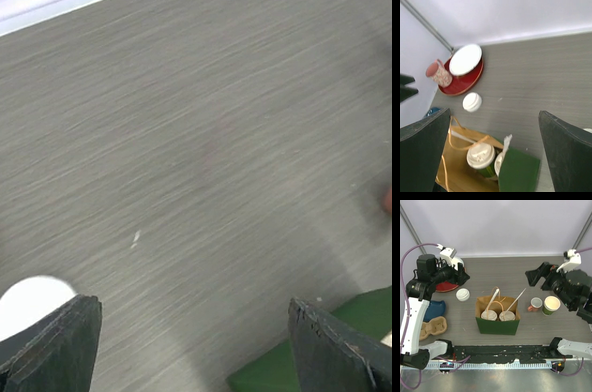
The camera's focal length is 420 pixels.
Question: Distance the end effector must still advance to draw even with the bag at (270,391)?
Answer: That'd be 5.5cm.

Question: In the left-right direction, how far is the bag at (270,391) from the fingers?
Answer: Should be 6.2cm to the right.

